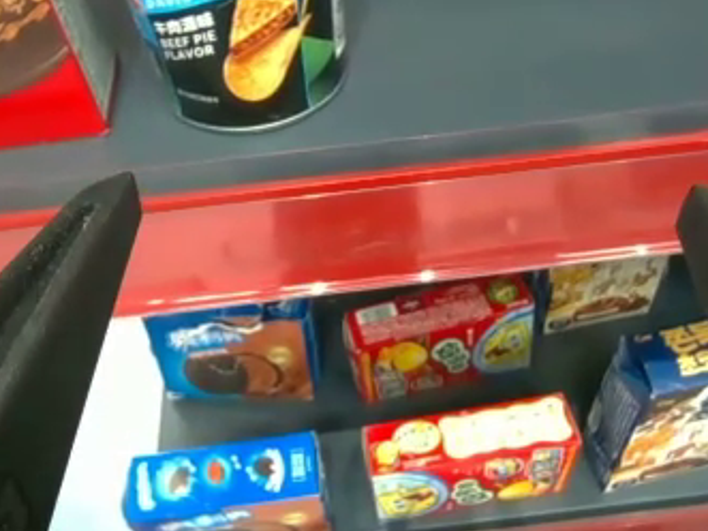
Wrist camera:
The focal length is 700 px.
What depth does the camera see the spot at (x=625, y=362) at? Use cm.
45.3 cm.

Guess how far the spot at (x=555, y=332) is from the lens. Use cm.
62.5 cm.

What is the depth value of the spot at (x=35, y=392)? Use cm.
8.7 cm.

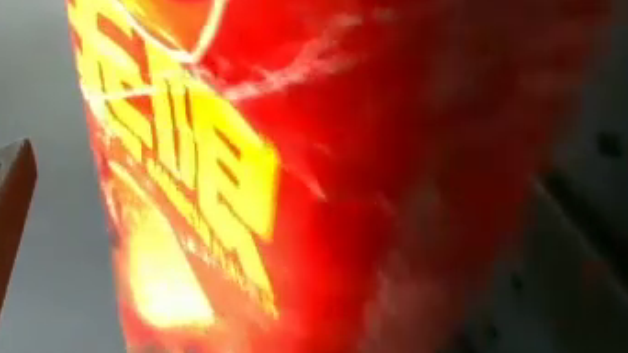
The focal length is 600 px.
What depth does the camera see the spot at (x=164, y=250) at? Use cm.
9.7 cm.

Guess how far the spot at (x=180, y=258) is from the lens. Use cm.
9.3 cm.

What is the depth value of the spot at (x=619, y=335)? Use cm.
9.1 cm.

